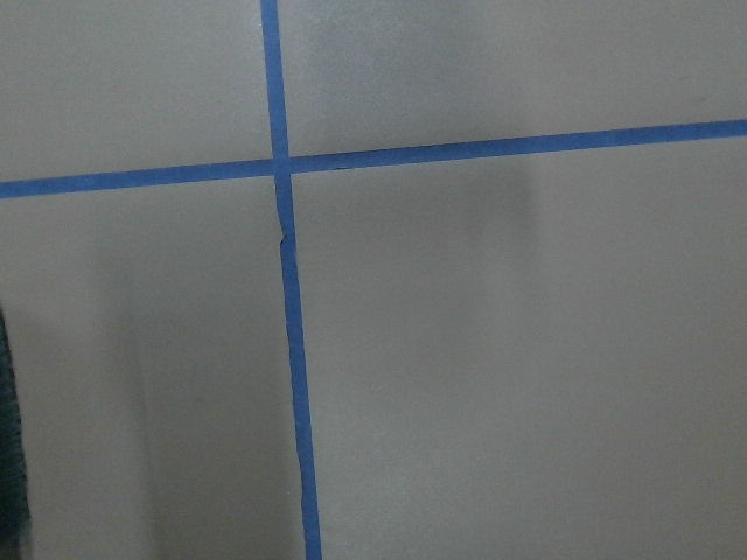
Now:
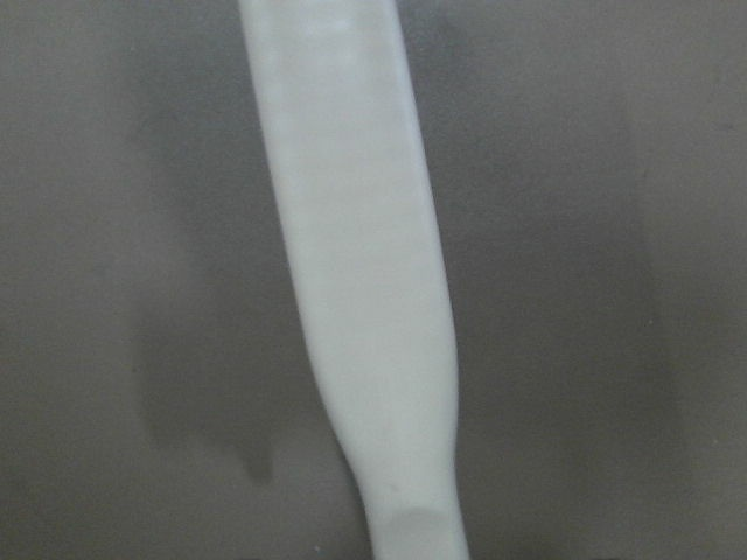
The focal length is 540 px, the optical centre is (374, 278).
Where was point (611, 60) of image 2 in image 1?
[140, 356]
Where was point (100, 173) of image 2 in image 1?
out of view
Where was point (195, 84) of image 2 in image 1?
out of view
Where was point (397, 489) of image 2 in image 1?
out of view
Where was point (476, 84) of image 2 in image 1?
[63, 365]
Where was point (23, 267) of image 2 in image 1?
out of view
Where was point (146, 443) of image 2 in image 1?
out of view
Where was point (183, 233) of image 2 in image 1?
out of view
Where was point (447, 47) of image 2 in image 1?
[47, 342]
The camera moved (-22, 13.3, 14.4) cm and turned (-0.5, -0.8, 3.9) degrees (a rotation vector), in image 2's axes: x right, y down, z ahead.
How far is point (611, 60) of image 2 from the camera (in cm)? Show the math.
Same point in image 1: (140, 356)
Lens distortion: small
Corrected for the turn = (140, 356) rotated by (0.5, 0.8, -3.9) degrees = (155, 366)
Parallax in x = 155 - 611 = -456 px
Pixels from centre = 155 - 374 = -219 px
Depth = (focal length × move right - pixels from centre × move ahead) / parallax = (540 × (-22) - (-219) × 14.4) / (-456) = (-11880 - (-3153.6)) / (-456) = -8726.4 / (-456) = 19.1 cm
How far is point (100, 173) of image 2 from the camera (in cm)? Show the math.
Same point in image 1: out of view, so can't triangulate
Estimated depth ≈ 19.5 cm
